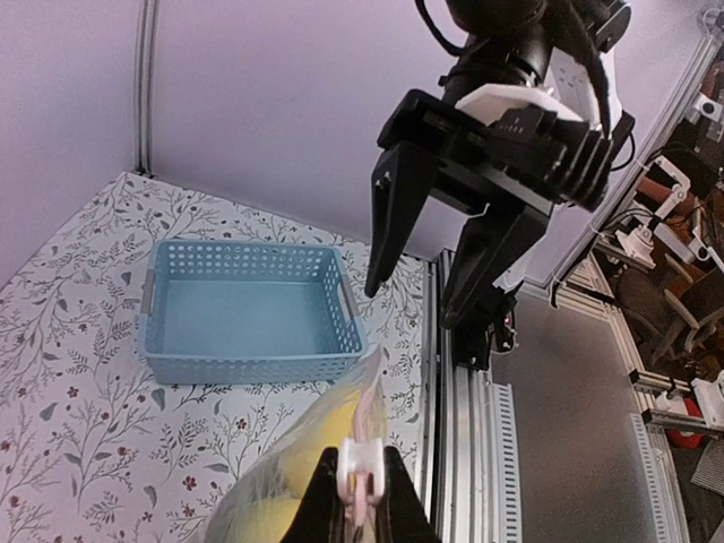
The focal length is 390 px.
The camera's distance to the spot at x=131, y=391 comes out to 430 millimetres.
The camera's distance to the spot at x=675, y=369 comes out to 1428 millimetres.
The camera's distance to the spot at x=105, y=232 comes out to 607 millimetres.
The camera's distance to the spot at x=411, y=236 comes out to 856 millimetres.
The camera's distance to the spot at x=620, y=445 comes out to 574 millimetres.
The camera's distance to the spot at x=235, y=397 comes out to 477 millimetres.
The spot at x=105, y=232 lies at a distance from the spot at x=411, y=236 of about 635 millimetres.
